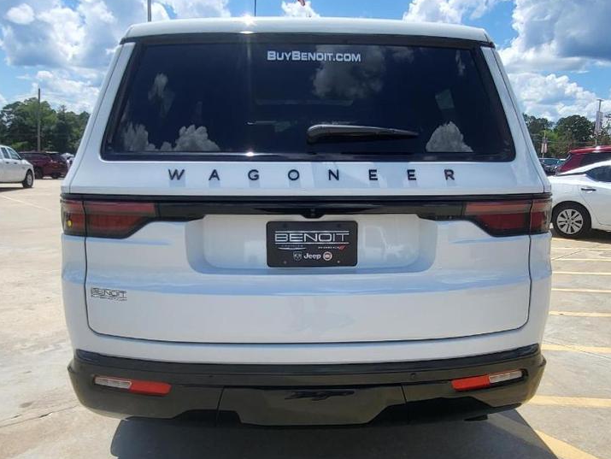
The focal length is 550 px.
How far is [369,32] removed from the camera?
231 centimetres

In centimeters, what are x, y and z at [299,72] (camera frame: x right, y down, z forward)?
(-2, -66, 230)

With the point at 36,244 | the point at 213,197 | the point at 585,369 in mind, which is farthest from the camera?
the point at 36,244

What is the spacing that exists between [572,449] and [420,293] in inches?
62.6

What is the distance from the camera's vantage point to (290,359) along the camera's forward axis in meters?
2.06

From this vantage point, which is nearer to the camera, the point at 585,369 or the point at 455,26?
the point at 455,26

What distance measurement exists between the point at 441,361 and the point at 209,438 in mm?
1530

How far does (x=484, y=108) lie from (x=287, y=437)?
2.00m

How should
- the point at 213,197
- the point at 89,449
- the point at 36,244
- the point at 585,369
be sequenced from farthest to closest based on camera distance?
the point at 36,244 → the point at 585,369 → the point at 89,449 → the point at 213,197

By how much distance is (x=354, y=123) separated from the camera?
7.13 feet

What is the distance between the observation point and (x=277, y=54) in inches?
90.5

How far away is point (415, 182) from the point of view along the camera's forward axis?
6.74ft

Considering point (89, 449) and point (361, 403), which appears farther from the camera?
point (89, 449)

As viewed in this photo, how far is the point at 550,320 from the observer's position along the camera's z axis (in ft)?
16.7

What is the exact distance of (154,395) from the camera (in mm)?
2135

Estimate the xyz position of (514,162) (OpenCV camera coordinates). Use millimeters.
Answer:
(843, -270, 2185)

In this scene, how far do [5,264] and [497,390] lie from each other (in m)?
7.09

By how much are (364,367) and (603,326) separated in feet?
12.7

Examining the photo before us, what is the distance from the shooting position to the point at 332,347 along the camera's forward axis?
2.06m

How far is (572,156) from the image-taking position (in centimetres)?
1121

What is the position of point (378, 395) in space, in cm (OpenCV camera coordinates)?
(28, 63, 208)

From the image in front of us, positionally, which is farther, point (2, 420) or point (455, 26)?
point (2, 420)

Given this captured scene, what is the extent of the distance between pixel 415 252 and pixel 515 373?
68 cm
